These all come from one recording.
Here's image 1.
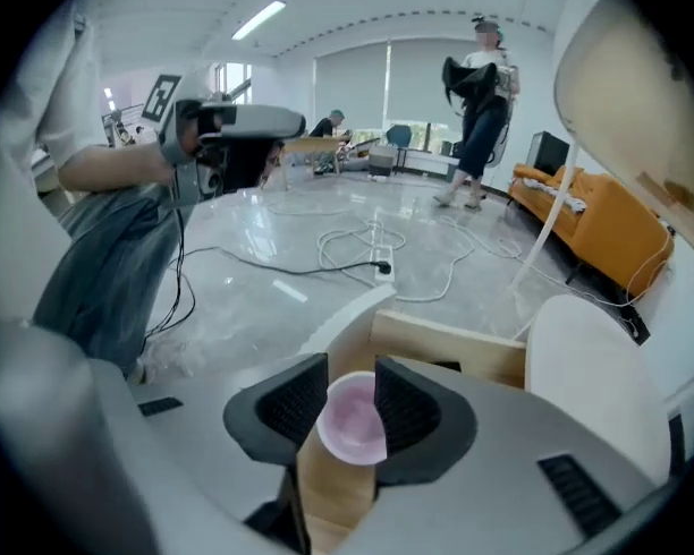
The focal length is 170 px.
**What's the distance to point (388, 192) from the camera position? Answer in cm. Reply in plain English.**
That's 139.2 cm.

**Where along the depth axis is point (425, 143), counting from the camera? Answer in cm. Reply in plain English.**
Somewhere near 244.7 cm.

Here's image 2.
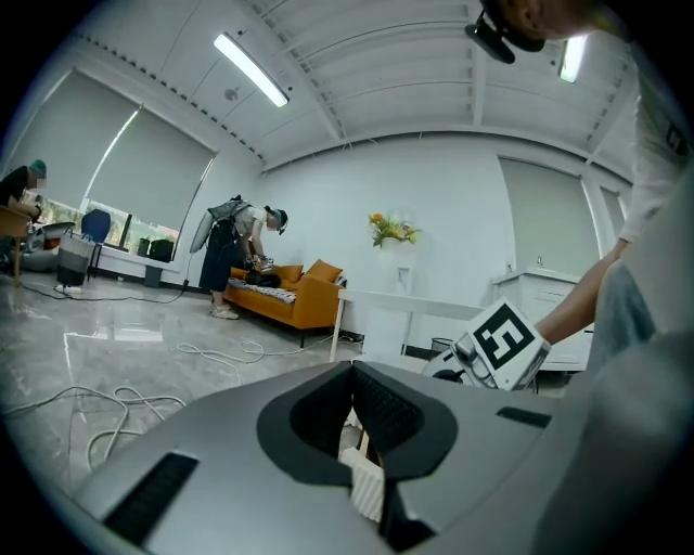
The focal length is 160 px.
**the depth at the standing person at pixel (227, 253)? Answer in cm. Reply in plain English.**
That's 135.2 cm.

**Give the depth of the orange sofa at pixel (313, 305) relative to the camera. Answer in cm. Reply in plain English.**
I'd estimate 123.9 cm.

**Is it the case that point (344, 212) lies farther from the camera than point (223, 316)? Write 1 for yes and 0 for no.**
1

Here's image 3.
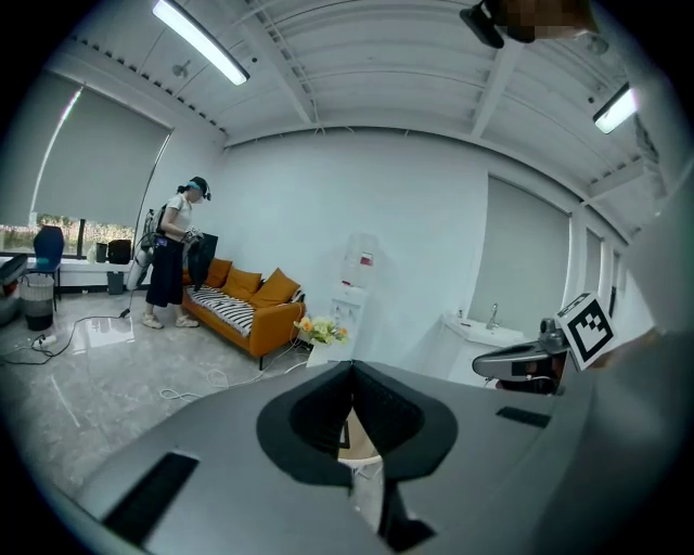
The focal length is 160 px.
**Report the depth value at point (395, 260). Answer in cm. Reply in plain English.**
154.5 cm, roughly.

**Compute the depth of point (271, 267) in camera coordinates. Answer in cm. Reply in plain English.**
Maybe 187.0 cm.

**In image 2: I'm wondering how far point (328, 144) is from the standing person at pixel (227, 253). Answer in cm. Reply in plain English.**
Around 224.3 cm.

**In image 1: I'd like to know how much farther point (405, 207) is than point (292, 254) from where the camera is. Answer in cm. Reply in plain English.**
Roughly 47.4 cm.

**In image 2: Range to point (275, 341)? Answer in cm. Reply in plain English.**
Somewhere near 118.0 cm.

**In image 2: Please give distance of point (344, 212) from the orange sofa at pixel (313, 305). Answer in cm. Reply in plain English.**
About 129.2 cm.

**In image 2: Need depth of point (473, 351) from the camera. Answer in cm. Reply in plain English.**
15.3 cm or so.

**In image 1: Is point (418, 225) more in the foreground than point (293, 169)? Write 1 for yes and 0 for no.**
1

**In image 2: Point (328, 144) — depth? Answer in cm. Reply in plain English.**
Maybe 217.1 cm.

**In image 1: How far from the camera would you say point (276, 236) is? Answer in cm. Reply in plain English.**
The camera is 72.2 cm from point (276, 236).

